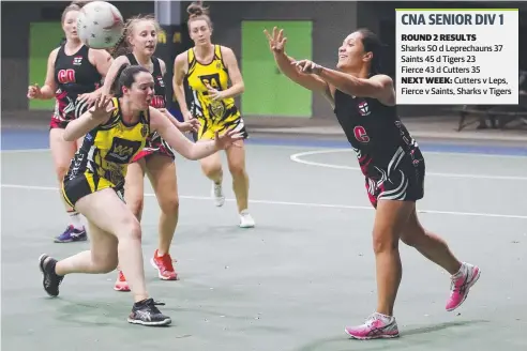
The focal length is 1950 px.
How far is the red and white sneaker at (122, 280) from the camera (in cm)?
1451.6
